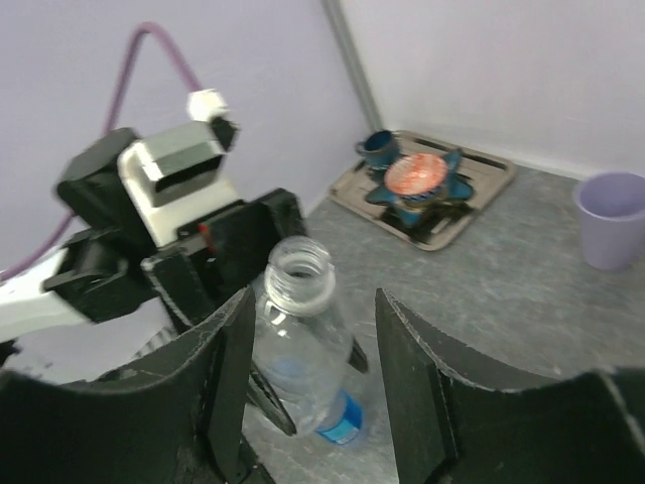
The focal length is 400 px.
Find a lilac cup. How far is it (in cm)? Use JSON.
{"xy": [610, 199], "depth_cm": 54.3}
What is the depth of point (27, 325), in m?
0.35
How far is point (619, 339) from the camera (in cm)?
50.7
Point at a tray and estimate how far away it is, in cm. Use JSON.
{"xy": [489, 173], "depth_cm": 77.8}
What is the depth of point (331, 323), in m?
0.20
